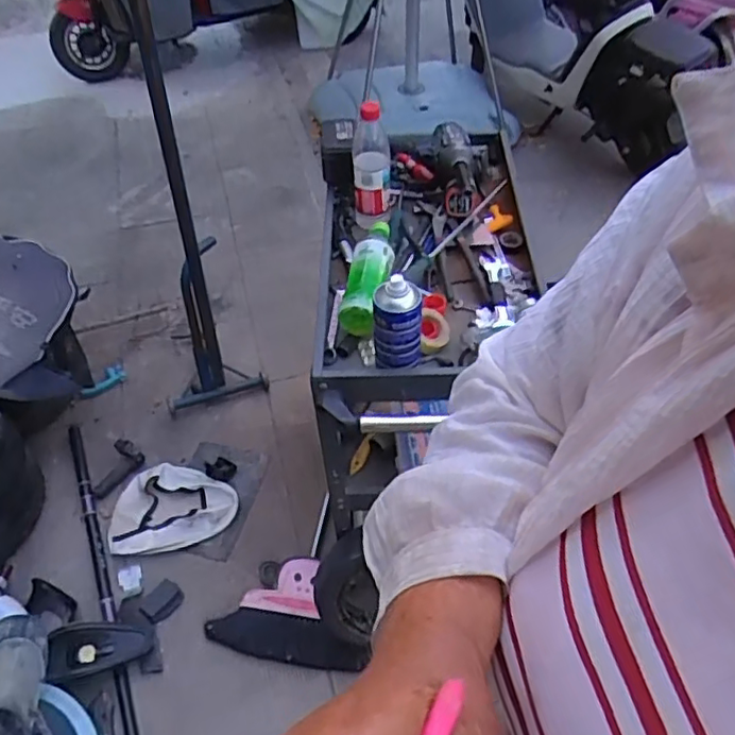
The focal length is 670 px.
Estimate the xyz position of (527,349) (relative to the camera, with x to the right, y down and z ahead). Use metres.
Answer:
(0.090, -0.010, 0.373)

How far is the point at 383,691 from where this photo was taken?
226 millimetres

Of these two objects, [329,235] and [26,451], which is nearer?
[329,235]

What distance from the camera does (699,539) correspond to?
0.23 metres

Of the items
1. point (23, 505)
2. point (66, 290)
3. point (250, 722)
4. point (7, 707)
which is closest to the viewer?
point (7, 707)

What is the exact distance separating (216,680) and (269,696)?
117mm

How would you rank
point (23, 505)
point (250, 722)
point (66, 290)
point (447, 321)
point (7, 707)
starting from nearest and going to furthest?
point (447, 321) < point (7, 707) < point (250, 722) < point (23, 505) < point (66, 290)

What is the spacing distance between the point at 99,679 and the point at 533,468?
129.1cm

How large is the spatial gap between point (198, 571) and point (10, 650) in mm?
429

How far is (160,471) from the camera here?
1662 mm

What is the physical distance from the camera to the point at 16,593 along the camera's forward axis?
1.46 metres

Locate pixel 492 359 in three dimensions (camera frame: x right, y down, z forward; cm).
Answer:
(7.6, -0.5, 40.4)

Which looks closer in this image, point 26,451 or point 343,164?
point 343,164

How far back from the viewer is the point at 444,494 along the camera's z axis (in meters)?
0.33

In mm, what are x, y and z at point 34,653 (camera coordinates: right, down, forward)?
(-594, 510, 1186)

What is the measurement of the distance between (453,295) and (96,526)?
104.6 centimetres

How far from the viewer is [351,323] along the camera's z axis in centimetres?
101.0

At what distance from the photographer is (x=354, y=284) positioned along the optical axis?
101.3 cm

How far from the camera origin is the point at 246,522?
1565 millimetres

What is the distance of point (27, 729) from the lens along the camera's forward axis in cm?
117.1

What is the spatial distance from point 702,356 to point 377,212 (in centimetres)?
108.6

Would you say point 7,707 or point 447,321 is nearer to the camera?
point 447,321

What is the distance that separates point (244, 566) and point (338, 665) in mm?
309
